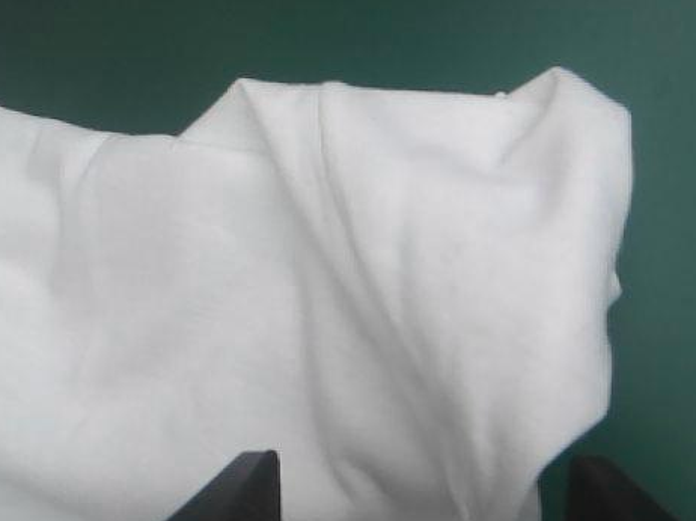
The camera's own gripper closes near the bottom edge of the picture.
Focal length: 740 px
Query: From fingertips to the T-shirt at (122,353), what's the distance in millimeters? A rough figure will do.
Result: 127 mm
